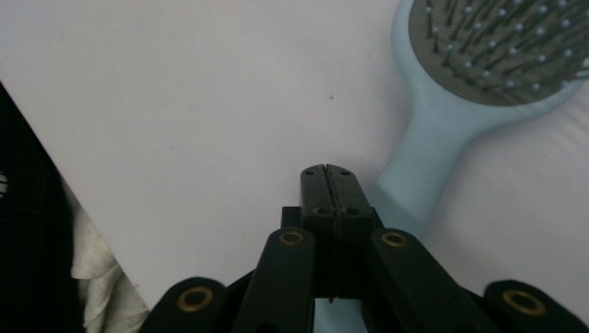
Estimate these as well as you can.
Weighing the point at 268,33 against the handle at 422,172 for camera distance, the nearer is the handle at 422,172.
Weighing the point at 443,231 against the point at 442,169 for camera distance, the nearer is the point at 442,169.
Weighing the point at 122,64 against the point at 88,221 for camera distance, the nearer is the point at 122,64.
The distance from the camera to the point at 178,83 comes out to 149 mm.
